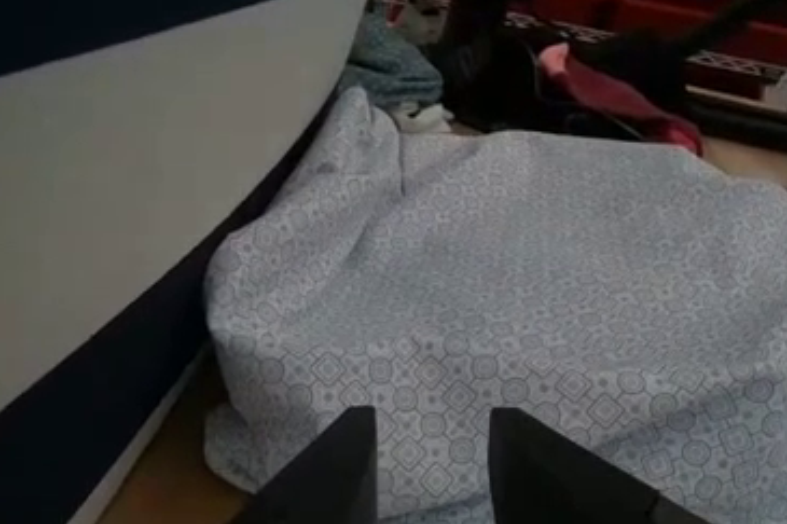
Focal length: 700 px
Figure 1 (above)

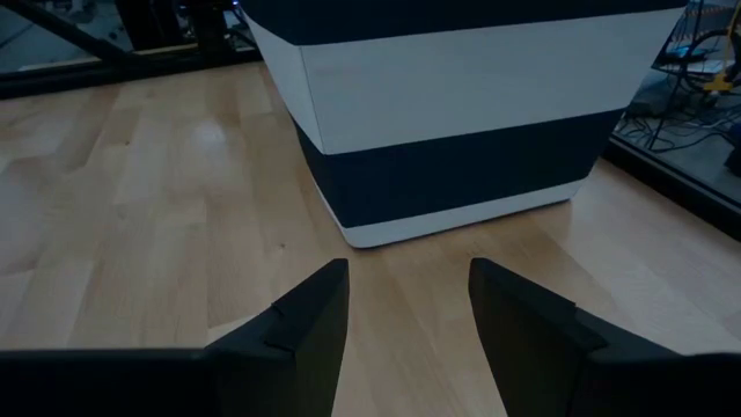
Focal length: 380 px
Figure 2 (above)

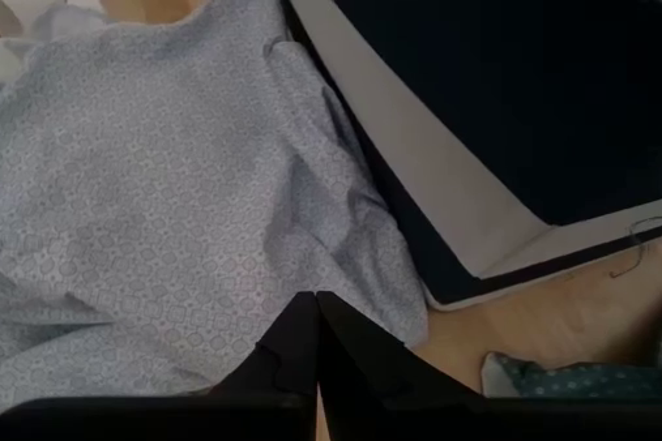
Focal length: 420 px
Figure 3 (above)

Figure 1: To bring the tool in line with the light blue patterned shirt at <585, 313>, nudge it right.
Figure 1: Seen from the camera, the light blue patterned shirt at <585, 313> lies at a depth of 23 cm.
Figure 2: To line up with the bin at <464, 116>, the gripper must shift right.
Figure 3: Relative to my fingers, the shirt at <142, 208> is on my left.
